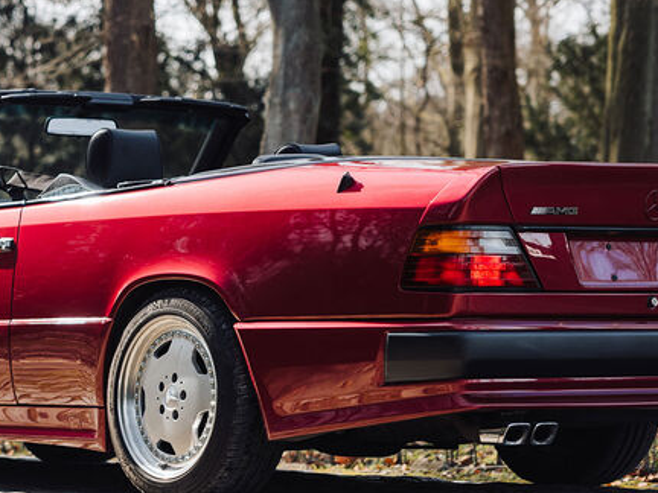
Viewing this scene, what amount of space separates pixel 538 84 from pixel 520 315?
28.5m

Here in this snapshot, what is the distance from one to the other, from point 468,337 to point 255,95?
2005cm

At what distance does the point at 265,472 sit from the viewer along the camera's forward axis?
6936mm

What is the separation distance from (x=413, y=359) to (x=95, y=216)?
5.83 feet

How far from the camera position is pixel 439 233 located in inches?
245

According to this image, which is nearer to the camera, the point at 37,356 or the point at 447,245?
the point at 447,245

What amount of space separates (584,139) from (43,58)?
806 cm

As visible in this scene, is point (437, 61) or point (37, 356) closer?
point (37, 356)

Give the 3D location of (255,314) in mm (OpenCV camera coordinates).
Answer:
(-274, 252, 6619)

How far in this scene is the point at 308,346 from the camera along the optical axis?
6.47 metres

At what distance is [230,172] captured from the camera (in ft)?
23.0

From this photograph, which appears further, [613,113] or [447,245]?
[613,113]

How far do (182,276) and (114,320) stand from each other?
0.46 metres

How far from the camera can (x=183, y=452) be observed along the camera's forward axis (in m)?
7.03

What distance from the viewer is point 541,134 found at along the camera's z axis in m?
27.1

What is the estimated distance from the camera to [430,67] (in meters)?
35.8

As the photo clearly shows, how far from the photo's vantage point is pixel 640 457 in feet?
25.7

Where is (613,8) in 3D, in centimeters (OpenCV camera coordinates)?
(256, -215, 1639)

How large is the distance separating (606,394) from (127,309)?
1.97 meters

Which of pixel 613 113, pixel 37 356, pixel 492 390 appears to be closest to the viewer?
pixel 492 390

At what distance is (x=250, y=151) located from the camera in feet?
84.6

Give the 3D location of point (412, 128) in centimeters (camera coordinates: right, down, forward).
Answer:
(180, -257, 3909)

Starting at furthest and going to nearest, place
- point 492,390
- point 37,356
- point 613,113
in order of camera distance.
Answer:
point 613,113, point 37,356, point 492,390
